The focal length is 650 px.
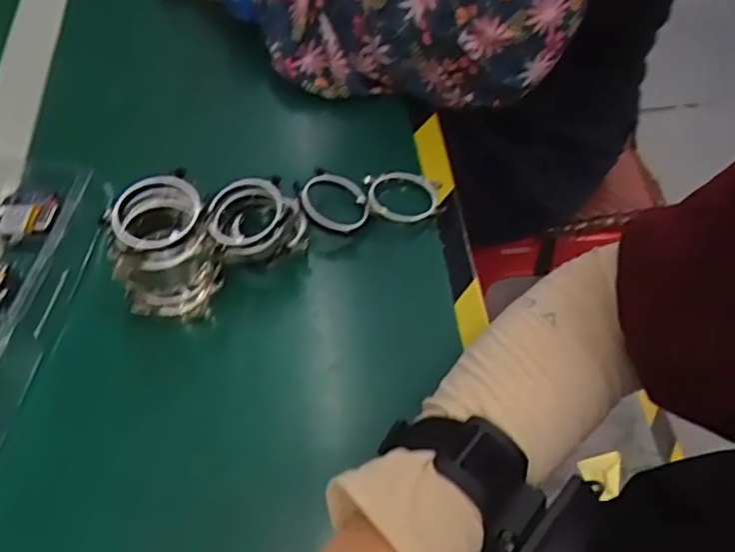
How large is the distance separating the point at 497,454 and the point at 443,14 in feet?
1.026

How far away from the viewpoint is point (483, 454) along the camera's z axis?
0.285m

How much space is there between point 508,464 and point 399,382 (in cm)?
18.3

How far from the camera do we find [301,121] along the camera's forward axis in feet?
1.773

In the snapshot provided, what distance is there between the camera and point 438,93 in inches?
19.21

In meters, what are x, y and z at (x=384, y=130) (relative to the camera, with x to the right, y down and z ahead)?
(0.014, -0.119, 0.535)

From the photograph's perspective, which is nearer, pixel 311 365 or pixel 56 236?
pixel 56 236

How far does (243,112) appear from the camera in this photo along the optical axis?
55.4 centimetres

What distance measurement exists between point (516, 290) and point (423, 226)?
1.594 ft

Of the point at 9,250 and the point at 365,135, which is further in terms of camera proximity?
the point at 365,135

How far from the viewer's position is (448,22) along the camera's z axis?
0.455 meters

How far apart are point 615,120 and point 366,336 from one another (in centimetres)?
40.3

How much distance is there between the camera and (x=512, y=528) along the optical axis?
28.6cm

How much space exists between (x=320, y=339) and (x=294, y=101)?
19.5 centimetres

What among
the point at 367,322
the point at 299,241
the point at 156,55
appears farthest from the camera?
the point at 156,55

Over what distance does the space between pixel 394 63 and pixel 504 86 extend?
0.272 ft

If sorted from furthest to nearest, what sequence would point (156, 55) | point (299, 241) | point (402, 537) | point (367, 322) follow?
point (156, 55), point (367, 322), point (299, 241), point (402, 537)

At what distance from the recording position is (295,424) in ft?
1.554

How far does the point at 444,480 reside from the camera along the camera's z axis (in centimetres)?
27.5

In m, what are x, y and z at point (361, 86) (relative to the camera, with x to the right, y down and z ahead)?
(-0.005, -0.143, 0.495)

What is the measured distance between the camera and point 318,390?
0.469 m

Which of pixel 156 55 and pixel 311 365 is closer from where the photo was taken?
pixel 311 365

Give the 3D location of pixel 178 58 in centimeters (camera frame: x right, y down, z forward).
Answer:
(-15.0, -17.3, 51.9)
